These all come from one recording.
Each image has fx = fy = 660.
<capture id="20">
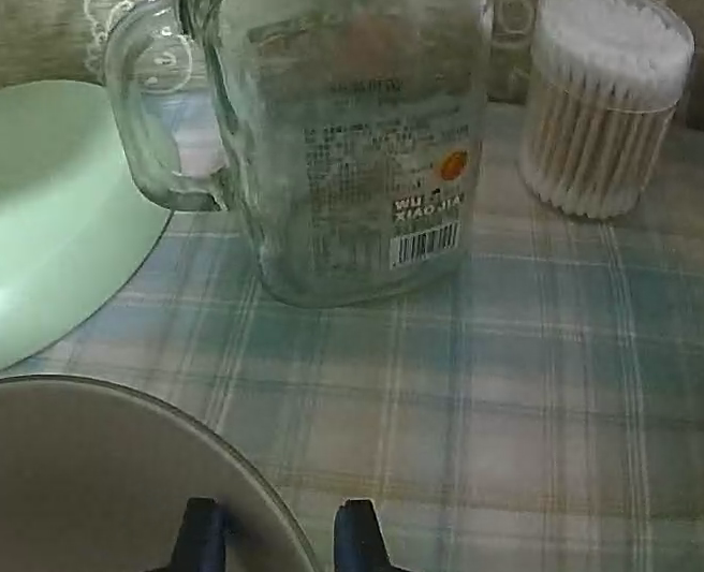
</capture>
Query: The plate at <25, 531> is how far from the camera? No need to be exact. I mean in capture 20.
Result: 5 in
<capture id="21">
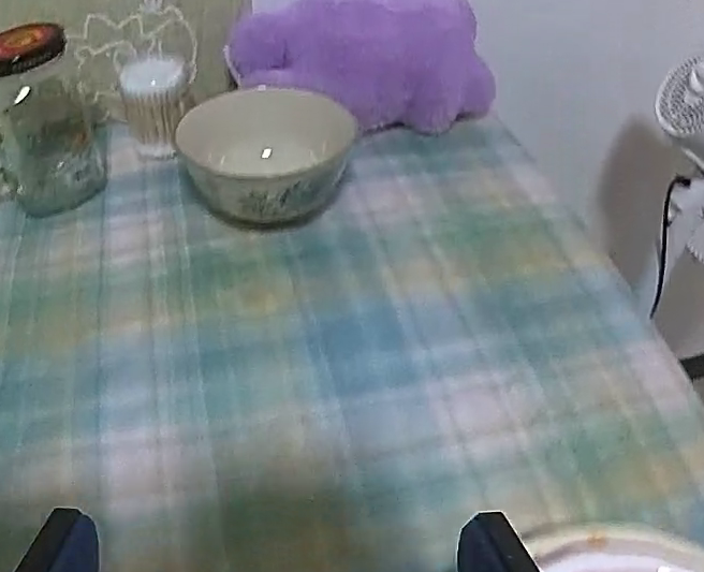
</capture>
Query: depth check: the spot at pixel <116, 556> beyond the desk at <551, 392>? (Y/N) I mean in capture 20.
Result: N
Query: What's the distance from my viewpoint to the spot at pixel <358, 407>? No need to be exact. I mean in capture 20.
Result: 8 in
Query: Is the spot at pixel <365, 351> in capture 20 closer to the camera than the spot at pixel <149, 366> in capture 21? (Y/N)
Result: Y
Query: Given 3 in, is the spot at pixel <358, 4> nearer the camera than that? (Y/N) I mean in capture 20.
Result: N
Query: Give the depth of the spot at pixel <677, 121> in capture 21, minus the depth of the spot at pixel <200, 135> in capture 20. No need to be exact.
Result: 12 in
